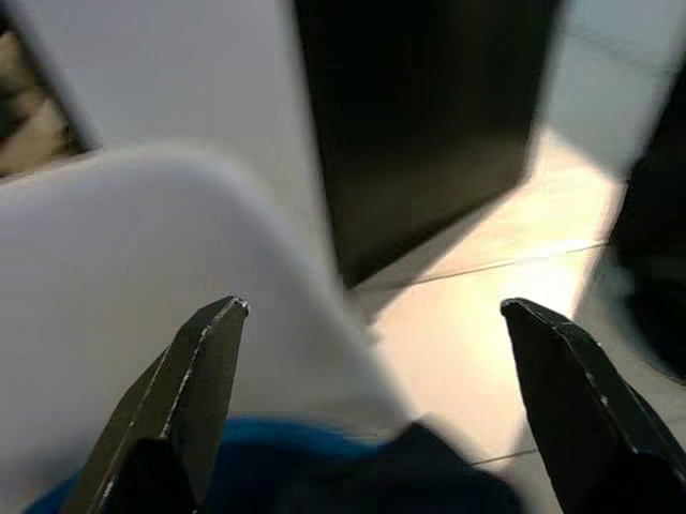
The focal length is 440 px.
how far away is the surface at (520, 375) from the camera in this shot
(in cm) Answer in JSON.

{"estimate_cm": 10.3}

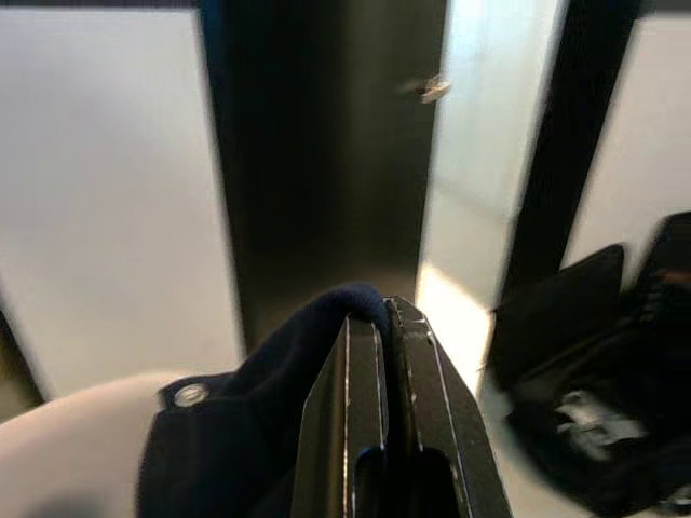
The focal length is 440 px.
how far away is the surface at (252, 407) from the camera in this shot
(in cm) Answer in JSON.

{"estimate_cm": 11.3}

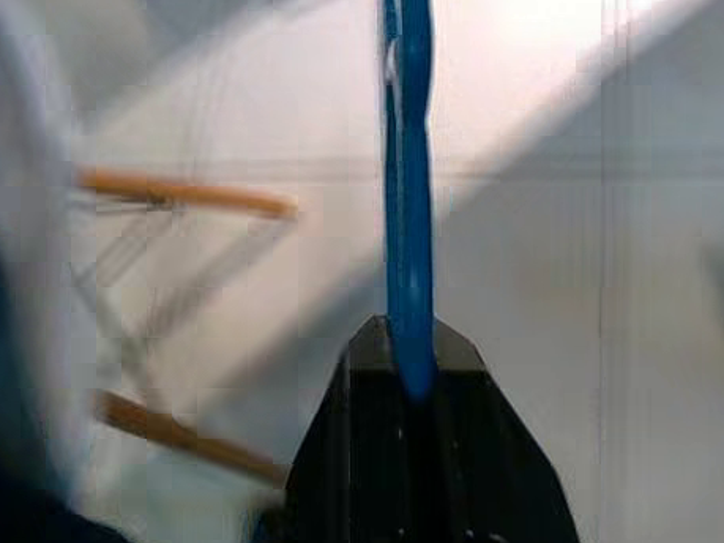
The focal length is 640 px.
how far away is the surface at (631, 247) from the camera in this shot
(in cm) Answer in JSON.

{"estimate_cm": 72.2}

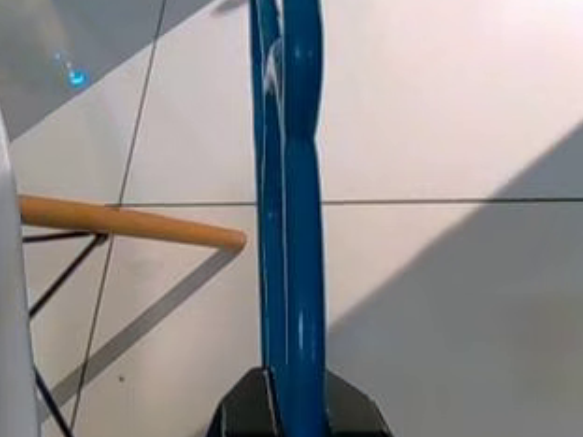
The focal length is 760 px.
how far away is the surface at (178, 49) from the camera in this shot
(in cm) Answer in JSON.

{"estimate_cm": 102.2}

